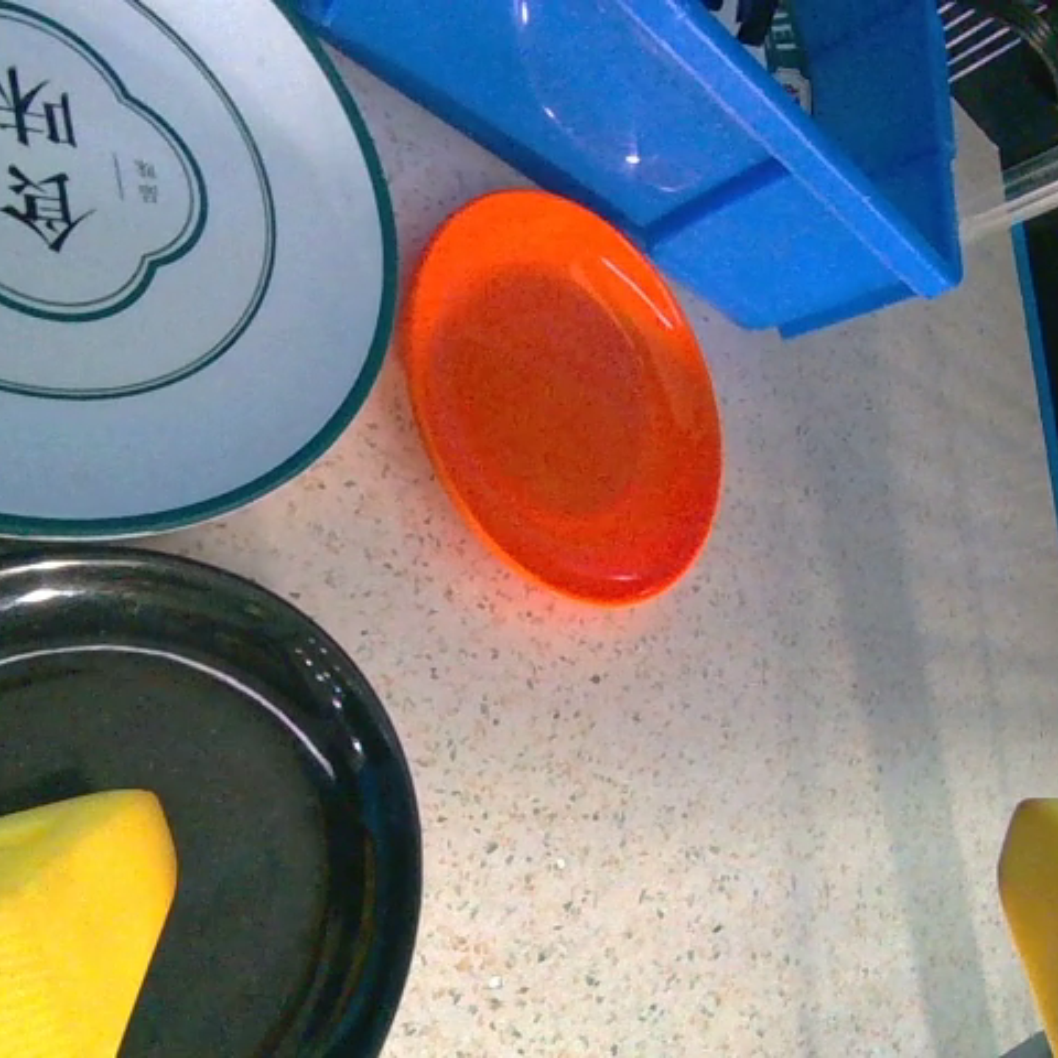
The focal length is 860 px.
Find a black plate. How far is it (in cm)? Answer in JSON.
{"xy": [65, 673], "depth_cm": 18.3}
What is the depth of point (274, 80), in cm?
24.4
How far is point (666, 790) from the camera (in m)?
0.319
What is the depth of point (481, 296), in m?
0.294
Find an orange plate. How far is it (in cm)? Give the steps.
Position in the image: (558, 373)
Endpoints: (478, 199), (648, 597)
Apparent size = √((648 - 478)² + (597 - 199)²) = 433 px
True size ≈ 14.7 cm
Distance from the camera = focal length · true size / apparent size = 860 · 14.7 / 433 = 29.2 cm
